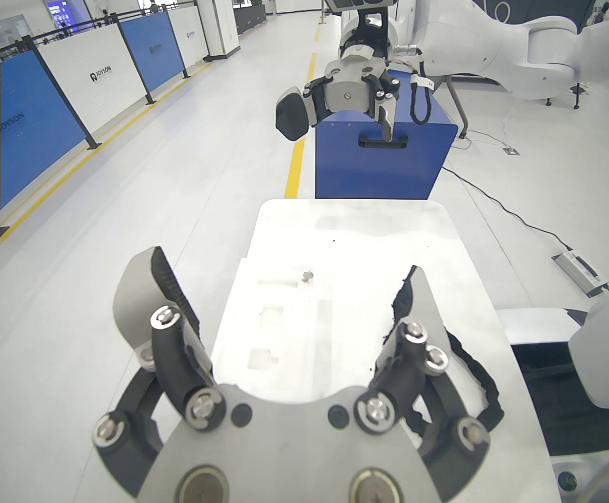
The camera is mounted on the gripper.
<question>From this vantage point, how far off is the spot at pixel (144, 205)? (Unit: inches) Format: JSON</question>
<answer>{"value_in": 72.0}</answer>
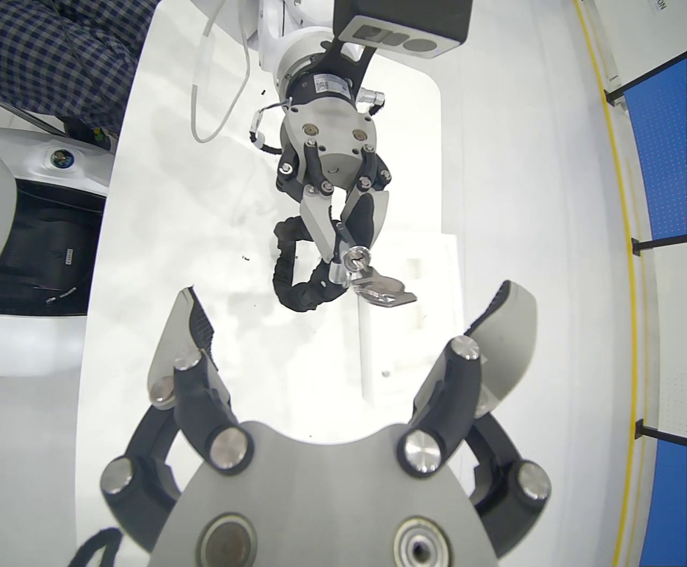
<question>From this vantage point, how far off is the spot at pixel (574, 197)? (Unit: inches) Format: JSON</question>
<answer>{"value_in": 68.6}</answer>
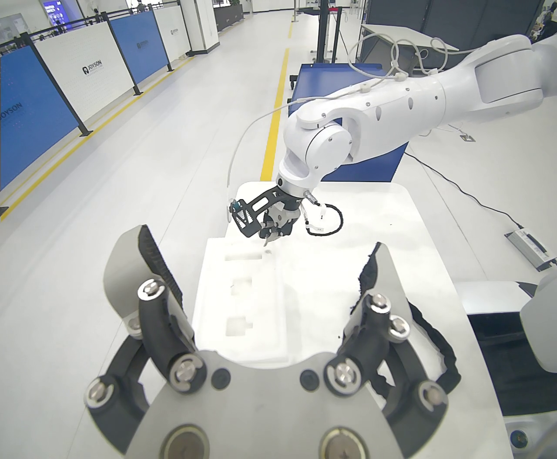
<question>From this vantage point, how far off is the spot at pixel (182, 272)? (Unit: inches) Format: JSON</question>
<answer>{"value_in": 50.0}</answer>
